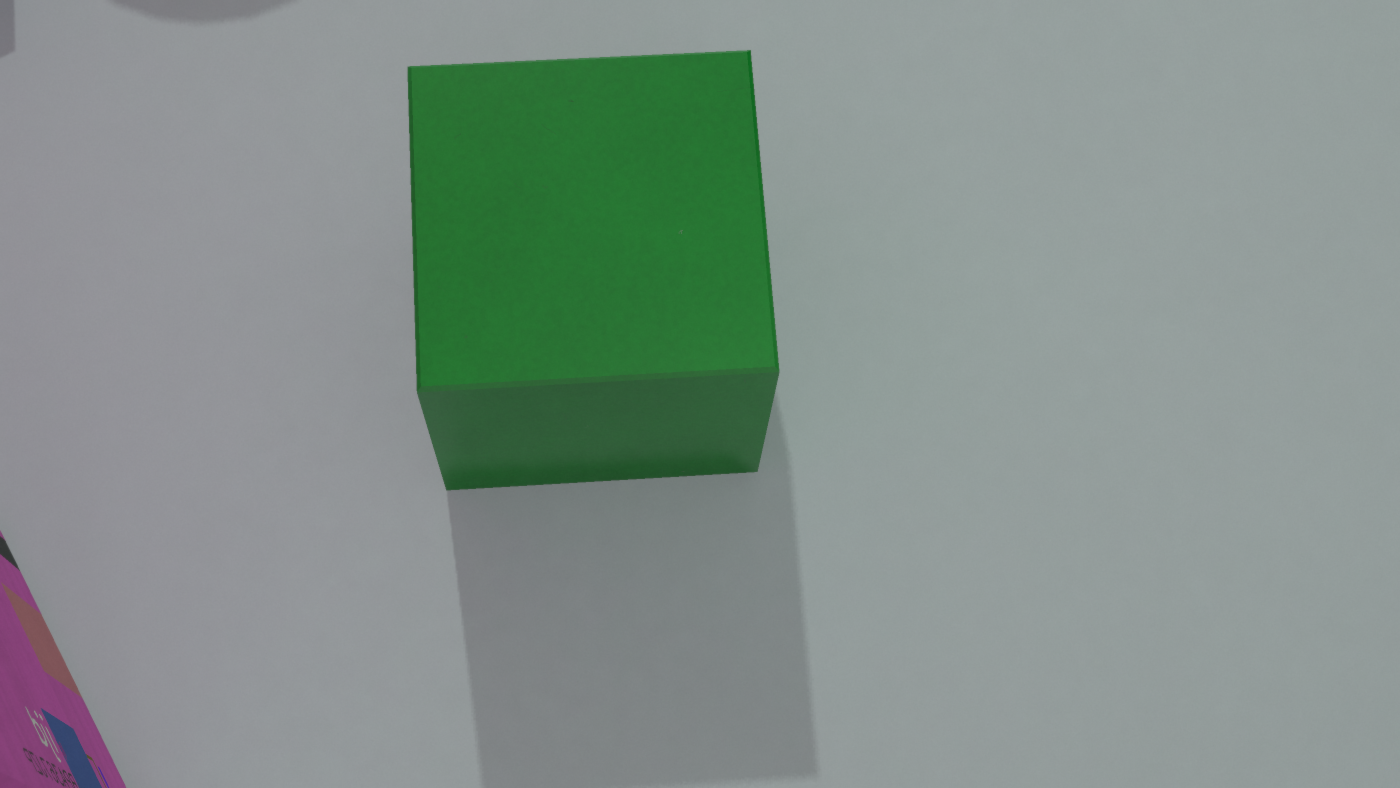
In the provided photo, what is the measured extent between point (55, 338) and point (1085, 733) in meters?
0.146

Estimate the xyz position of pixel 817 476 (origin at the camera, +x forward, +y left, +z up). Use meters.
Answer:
(0.270, -0.016, -0.011)

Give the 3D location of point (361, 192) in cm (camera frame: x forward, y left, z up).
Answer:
(28.1, 4.7, 2.8)

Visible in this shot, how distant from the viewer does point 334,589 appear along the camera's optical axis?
0.862 feet

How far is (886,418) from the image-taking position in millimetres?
273

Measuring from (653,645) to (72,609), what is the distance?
0.075m

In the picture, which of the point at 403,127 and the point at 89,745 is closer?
the point at 89,745

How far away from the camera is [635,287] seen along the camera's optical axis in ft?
0.766

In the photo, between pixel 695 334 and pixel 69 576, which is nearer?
pixel 695 334

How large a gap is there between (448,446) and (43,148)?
3.13 inches

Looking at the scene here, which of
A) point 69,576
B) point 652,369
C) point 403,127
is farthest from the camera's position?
point 403,127

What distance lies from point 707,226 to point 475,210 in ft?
0.089

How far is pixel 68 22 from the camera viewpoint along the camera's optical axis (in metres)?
0.288

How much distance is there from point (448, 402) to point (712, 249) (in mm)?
35

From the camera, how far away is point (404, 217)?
28.0cm

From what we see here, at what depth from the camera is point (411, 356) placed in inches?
10.76

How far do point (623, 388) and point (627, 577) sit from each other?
0.040 metres

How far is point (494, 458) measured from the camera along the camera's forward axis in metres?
0.255

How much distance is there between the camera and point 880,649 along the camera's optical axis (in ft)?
0.862

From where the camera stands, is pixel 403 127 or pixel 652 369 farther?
pixel 403 127

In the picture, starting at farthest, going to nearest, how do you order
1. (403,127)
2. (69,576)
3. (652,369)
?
(403,127) → (69,576) → (652,369)

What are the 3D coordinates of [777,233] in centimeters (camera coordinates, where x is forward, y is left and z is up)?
(28.1, -1.1, 2.2)

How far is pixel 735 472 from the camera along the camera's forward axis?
269 millimetres
